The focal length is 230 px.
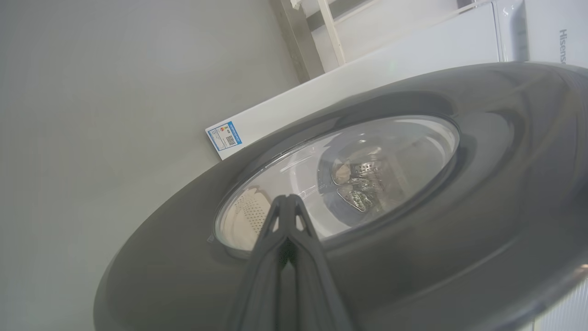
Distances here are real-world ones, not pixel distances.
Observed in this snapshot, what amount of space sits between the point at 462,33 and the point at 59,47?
0.802 metres

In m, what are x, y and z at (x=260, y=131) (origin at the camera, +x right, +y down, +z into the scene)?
(-0.087, -0.112, 0.561)

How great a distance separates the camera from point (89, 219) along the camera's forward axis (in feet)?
1.446

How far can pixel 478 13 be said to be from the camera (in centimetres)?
34.5

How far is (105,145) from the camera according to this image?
49.9 centimetres

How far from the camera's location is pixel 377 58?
1.325ft

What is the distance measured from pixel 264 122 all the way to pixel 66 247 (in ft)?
1.533

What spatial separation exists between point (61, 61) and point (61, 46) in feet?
0.127

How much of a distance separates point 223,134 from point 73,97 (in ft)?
1.088

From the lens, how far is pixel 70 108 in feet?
1.478

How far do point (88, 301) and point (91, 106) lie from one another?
0.412 meters

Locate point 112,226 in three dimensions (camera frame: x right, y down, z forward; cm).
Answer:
(-40.1, 11.0, 47.4)

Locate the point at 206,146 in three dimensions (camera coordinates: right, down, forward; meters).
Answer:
(-0.288, -0.096, 0.719)

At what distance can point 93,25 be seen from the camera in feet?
1.690

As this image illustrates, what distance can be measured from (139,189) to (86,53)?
343mm

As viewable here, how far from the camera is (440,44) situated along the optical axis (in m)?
0.377

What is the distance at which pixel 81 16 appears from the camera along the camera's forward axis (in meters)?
0.494

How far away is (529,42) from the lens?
0.346 metres
